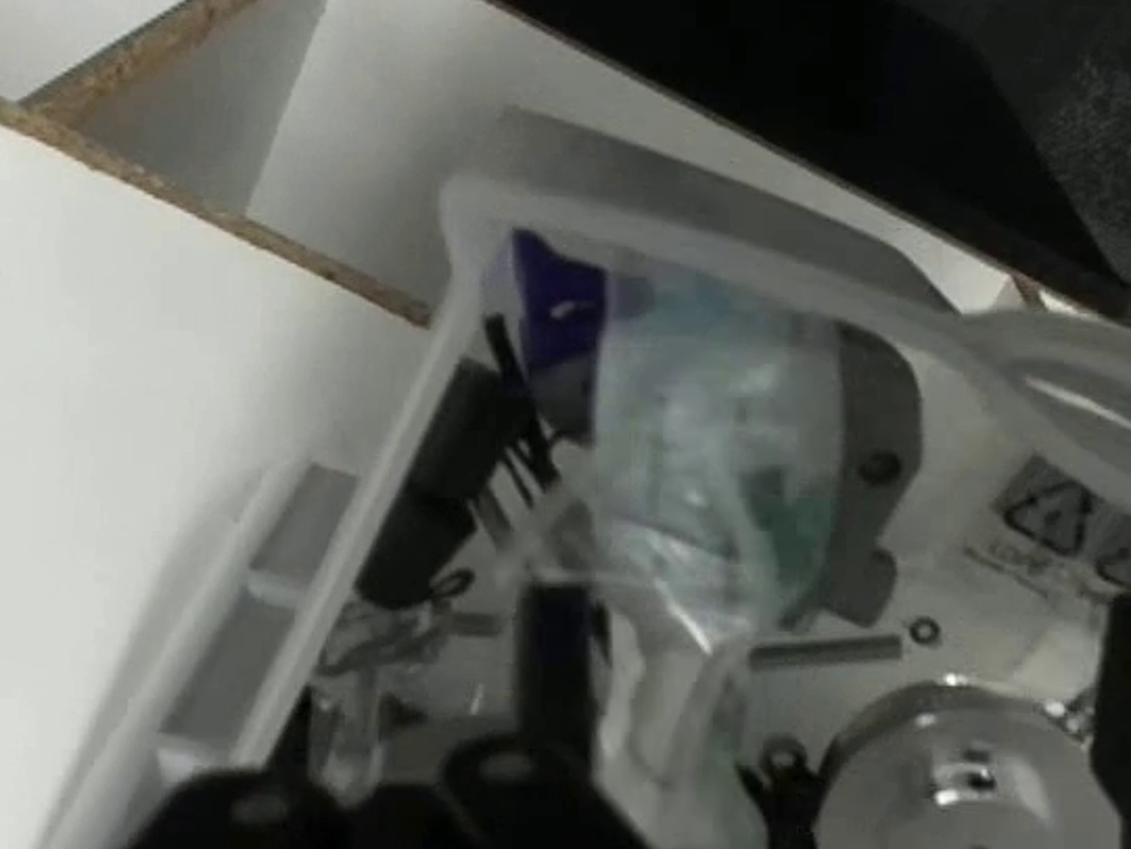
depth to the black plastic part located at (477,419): 0.199 m.
